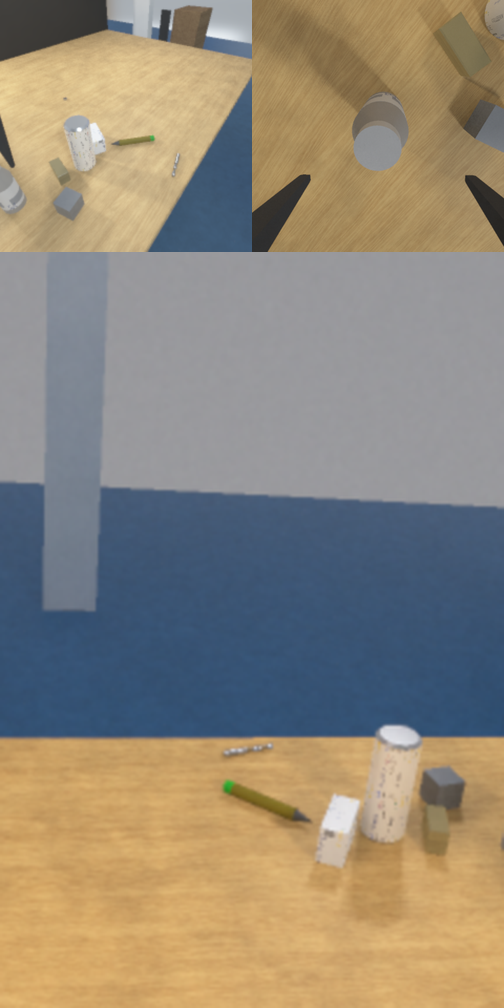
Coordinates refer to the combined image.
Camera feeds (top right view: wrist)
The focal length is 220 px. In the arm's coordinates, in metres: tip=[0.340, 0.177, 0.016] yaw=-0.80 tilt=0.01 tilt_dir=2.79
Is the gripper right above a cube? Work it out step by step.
Cube: pixel (495, 126)
Where the gripper would land: (387, 167)
Gap right in the picture ≈ 0.105 m
Gap up in the picture ≈ 0.005 m
Picture right, in the arm's axes = (cos(yaw), sin(yaw)) = (cos(-0.80), sin(-0.80)) = (0.697, -0.717)
Picture up, in the arm's axes = (-sin(yaw), cos(yaw)) = (0.717, 0.697)
Move = gap right × picture right + gap up × picture up = 0.105 × (0.697, -0.717) + 0.005 × (0.717, 0.697) = (0.077, -0.072) m
Goal = tip + move = (0.340, 0.177) + (0.077, -0.072) = (0.417, 0.105) m
Distance to move = √(0.077² + (-0.072)²) = 0.105 m
Lined up (within 0.02 m)? 0.105 ≥ 0.02, so no
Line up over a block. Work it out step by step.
Block: pixel (462, 46)
Where the gripper would land: (387, 167)
Gap right in the picture ≈ 0.068 m
Gap up in the picture ≈ 0.080 m
Picture right, in the arm's axes = (cos(yaw), sin(yaw)) = (cos(-0.80), sin(-0.80)) = (0.697, -0.717)
Picture up, in the arm's axes = (-sin(yaw), cos(yaw)) = (0.717, 0.697)
Move = gap right × picture right + gap up × picture up = 0.068 × (0.697, -0.717) + 0.080 × (0.717, 0.697) = (0.105, 0.007) m
Goal = tip + move = (0.340, 0.177) + (0.105, 0.007) = (0.445, 0.184) m
Distance to move = √(0.105² + 0.007²) = 0.105 m
Lined up before moving (within 0.02 m)? 0.105 ≥ 0.02, so no
